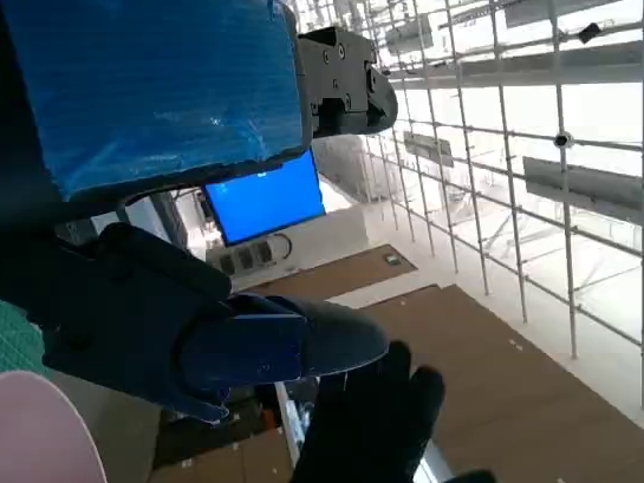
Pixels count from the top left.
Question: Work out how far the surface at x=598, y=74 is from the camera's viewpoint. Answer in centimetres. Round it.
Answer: 263

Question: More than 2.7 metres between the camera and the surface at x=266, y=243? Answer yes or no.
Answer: Yes.

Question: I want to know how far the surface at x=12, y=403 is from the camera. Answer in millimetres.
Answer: 301

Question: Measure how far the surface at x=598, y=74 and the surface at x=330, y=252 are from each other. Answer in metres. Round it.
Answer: 2.90

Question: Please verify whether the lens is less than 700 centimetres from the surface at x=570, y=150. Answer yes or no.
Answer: Yes.

